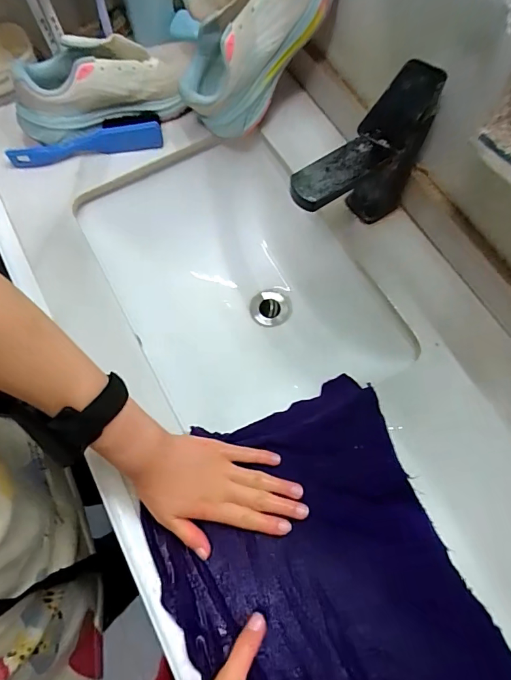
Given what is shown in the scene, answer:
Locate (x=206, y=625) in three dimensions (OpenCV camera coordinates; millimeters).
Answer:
(-44, 257, 378)

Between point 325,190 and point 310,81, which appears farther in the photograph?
point 310,81

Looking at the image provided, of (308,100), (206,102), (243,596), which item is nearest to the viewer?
(243,596)

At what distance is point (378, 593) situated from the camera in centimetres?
38.4

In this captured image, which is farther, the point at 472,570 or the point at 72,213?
the point at 72,213

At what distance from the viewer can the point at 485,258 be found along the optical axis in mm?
446

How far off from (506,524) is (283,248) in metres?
0.445

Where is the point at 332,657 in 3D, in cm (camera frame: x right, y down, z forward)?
(6.8, 28.0, 37.1)

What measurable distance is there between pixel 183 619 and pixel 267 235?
49.0cm

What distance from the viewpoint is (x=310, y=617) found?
1.255 ft

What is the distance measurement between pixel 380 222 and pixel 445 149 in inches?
4.04

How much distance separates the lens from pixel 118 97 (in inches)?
21.10

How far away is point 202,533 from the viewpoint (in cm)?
39.7

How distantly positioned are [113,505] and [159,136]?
44.9 cm

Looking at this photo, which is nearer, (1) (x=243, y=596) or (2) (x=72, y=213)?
(1) (x=243, y=596)

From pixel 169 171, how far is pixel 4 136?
232mm

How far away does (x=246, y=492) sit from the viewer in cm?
40.5

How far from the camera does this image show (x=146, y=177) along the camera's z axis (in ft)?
1.891

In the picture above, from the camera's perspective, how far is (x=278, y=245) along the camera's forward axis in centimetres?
64.1

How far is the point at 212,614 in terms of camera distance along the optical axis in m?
0.382

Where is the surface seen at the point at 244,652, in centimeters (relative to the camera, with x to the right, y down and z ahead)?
(-0.9, 25.7, 34.5)

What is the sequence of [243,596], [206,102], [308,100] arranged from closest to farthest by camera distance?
[243,596] < [206,102] < [308,100]
